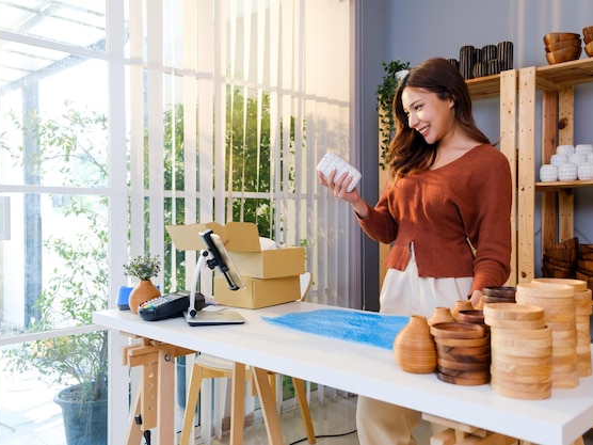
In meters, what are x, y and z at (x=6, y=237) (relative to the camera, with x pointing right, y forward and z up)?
(-1.10, 2.16, -0.06)

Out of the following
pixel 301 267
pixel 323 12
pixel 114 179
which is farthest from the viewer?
pixel 323 12

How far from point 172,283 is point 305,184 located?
41.2 inches

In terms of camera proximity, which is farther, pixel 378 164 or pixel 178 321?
pixel 378 164

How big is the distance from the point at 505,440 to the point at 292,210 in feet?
6.91

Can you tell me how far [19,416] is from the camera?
2.25 meters

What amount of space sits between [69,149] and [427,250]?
5.01 ft

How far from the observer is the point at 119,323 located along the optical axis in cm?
176

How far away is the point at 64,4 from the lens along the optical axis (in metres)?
2.36

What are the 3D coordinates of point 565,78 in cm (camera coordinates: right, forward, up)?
(137, 286, 73)

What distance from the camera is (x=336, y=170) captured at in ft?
5.57

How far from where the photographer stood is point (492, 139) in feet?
11.0

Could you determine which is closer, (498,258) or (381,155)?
(498,258)

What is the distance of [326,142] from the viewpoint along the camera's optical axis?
341cm

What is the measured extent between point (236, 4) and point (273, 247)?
149 cm

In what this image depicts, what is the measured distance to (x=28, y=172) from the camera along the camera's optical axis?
7.37 ft

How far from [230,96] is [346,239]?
3.87 feet

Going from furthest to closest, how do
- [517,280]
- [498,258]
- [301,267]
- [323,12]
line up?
[323,12] > [517,280] > [301,267] > [498,258]

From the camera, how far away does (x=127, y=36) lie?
2.52 metres

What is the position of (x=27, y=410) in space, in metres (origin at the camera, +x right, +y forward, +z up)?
(-1.07, 2.27, -0.75)

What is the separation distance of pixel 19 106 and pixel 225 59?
3.35 feet

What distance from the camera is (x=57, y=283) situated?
91.8 inches

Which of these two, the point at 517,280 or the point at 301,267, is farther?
the point at 517,280
